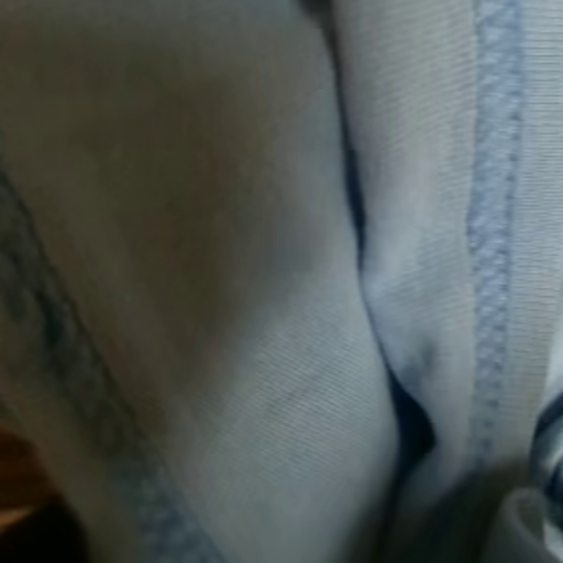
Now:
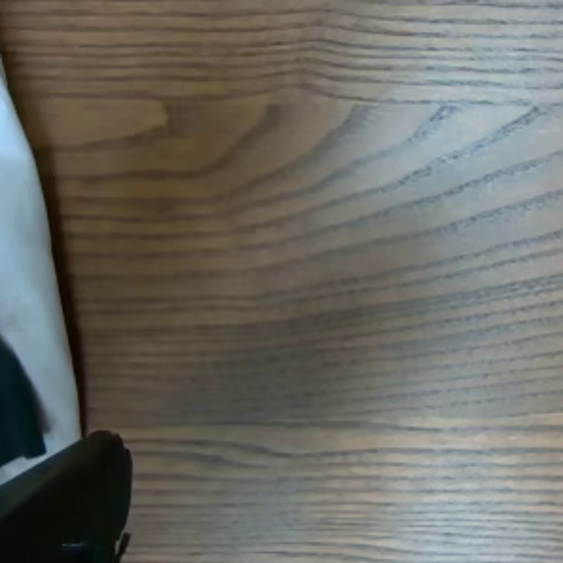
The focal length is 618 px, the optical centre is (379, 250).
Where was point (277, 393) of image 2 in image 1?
out of view
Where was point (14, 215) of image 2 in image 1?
out of view
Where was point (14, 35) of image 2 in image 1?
out of view
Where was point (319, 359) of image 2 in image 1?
out of view
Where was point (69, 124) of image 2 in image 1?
out of view
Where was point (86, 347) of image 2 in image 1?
out of view
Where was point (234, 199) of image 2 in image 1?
out of view
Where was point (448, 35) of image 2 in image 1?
out of view
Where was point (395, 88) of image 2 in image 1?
out of view
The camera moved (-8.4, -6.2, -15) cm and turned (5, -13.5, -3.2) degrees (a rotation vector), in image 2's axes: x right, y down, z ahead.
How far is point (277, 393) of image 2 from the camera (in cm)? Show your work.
In image 1: out of view, so can't triangulate
Depth by eye ≈ 23.7 cm
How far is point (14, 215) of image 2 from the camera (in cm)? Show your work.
In image 1: out of view, so can't triangulate
Depth by eye ≈ 19.9 cm
